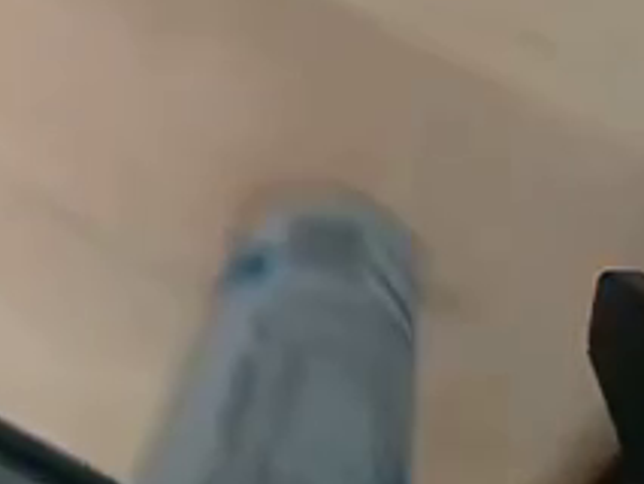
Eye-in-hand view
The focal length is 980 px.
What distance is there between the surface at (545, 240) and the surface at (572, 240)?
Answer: Roughly 0.007 m
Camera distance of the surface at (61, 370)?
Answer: Roughly 0.322 m
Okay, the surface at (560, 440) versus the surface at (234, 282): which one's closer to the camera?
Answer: The surface at (234, 282)
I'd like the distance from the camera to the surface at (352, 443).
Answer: Roughly 0.200 m
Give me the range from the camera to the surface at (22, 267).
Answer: Roughly 0.305 m
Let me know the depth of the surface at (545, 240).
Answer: Roughly 0.279 m
